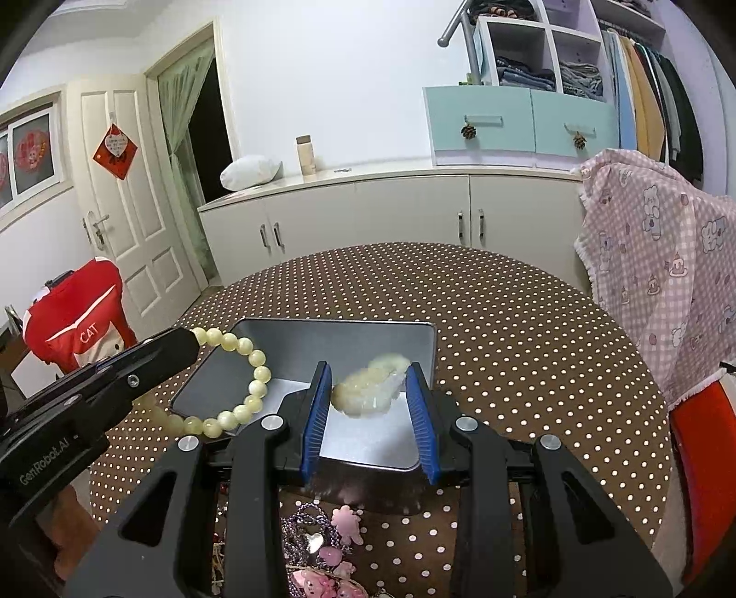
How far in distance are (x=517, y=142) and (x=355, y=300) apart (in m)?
0.86

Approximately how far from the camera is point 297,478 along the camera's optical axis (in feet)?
0.21

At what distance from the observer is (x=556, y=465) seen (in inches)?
2.09

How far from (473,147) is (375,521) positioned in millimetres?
1000

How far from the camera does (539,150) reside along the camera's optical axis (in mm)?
741

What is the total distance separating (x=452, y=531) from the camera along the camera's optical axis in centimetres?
10.9

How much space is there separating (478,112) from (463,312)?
822 millimetres

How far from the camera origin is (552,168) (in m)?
0.76

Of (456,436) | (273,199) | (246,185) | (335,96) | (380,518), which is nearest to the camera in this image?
(456,436)

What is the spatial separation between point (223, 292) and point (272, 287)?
0.09 meters

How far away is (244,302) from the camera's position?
35.8 centimetres

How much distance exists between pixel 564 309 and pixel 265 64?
168.3cm

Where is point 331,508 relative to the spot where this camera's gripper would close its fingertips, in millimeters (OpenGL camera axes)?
(-22, -84, -1)

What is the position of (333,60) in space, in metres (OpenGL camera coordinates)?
(-0.162, 1.149, -1.004)

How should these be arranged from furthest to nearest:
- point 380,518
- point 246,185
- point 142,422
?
point 246,185 > point 142,422 > point 380,518

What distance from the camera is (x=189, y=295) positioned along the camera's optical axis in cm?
198.1

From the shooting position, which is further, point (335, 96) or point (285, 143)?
point (285, 143)

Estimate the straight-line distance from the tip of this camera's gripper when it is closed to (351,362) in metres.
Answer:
0.06

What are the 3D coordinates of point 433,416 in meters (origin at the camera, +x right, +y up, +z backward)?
(0.021, -0.037, -0.082)

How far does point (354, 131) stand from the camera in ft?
3.92

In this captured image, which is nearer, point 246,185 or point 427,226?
point 427,226

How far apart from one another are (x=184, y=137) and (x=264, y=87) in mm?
985

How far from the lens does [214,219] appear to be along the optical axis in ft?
3.60

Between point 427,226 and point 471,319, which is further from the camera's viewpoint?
point 427,226

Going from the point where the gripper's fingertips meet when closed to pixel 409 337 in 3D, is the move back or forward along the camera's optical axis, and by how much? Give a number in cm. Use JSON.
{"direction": "forward", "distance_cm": 3.9}

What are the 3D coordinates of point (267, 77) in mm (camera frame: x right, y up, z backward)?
(-530, 1181, -1104)

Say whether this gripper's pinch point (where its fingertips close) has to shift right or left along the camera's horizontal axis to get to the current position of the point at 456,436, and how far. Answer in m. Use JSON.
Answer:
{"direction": "right", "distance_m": 0.025}
